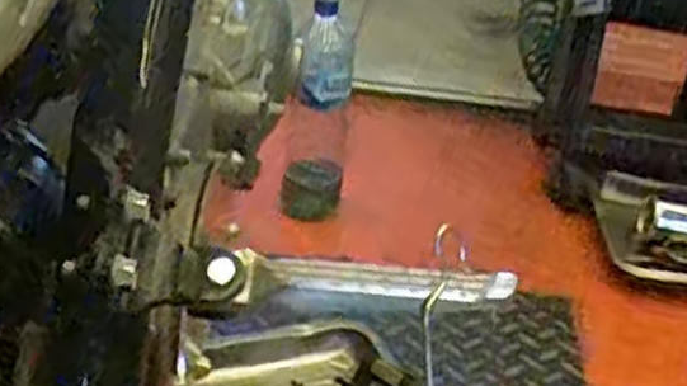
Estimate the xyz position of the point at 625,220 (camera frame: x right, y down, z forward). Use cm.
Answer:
(43.1, 4.1, 153.9)

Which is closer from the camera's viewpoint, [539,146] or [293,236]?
[293,236]

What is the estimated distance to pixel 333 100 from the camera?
4.590ft

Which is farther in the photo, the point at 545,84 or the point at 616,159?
the point at 545,84

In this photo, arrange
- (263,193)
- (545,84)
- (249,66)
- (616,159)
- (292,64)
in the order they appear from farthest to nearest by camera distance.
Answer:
(545,84) > (616,159) > (263,193) > (292,64) > (249,66)

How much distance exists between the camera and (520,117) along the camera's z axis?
196.4 centimetres

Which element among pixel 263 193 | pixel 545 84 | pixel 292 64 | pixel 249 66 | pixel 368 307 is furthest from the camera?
pixel 545 84

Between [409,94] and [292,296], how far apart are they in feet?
4.62

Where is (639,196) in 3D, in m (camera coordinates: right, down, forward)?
(0.464, 0.005, 1.578)

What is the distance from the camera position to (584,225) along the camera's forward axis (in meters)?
1.51

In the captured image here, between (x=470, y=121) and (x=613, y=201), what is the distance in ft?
1.29

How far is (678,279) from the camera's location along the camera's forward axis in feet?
4.35

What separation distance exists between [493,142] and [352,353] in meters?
1.52

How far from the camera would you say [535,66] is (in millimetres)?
1886

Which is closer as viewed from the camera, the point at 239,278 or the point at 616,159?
the point at 239,278

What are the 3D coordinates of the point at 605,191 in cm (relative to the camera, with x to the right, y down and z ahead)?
(41.1, -0.3, 157.7)

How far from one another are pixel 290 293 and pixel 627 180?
126.0 centimetres

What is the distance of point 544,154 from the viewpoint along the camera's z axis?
78.65 inches

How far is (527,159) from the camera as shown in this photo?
200.4 centimetres

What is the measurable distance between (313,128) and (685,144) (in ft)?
2.05

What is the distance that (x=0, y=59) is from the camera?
335mm

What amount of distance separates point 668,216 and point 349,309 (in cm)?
110.6

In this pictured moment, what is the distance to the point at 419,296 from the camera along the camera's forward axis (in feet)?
1.33
